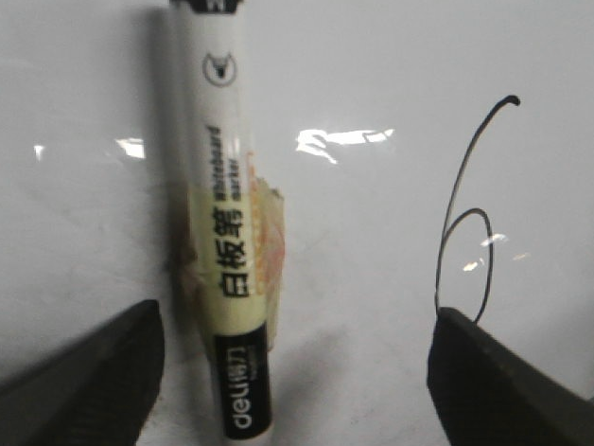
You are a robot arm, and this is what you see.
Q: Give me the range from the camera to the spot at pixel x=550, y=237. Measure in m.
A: It's roughly 0.193 m from the lens.
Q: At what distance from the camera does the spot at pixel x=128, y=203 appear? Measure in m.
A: 0.111 m, roughly.
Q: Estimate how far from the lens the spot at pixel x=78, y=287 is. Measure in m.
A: It's roughly 0.111 m from the lens.
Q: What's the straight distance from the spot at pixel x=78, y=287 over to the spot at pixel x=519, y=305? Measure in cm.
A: Around 16.6 cm, point to point.
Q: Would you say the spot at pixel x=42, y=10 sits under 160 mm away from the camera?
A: yes
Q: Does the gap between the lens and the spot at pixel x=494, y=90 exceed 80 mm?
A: yes
